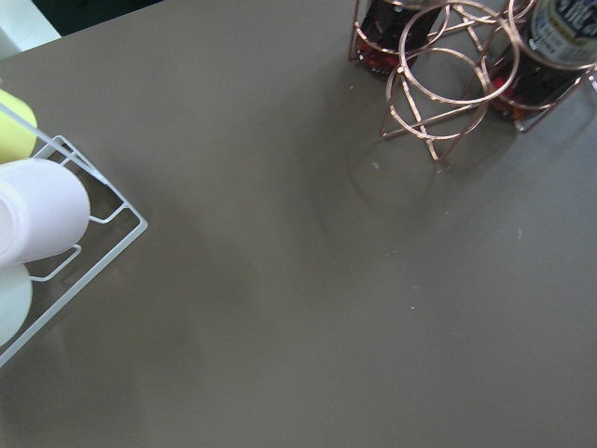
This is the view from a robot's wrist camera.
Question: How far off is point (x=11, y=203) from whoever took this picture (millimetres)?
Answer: 246mm

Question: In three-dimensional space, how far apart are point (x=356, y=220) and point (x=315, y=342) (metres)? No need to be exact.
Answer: 0.12m

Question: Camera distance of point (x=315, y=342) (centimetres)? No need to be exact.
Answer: 39cm

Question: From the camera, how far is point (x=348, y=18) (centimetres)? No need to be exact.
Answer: 49cm

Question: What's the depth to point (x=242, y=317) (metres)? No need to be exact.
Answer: 0.39m

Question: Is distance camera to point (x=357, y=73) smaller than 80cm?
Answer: yes

